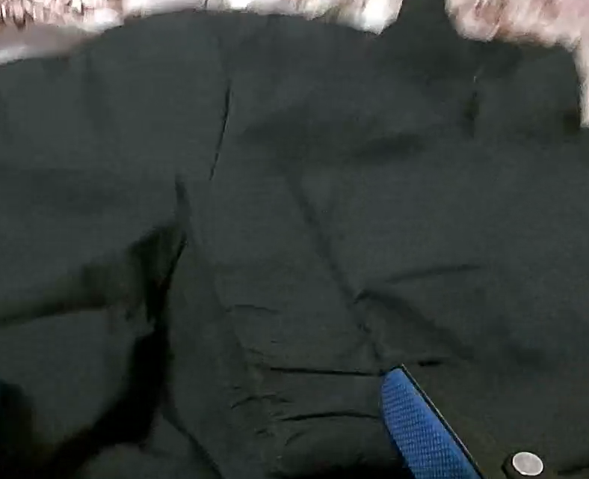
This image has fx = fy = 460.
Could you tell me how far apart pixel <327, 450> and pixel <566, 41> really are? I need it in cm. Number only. 82.8
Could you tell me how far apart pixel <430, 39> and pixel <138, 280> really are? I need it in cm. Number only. 27.3
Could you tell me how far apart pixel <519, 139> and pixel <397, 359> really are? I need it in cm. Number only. 22.0
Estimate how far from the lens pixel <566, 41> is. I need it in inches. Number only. 26.1
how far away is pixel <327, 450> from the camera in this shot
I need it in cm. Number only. 12.8
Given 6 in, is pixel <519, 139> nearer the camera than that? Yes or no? No.
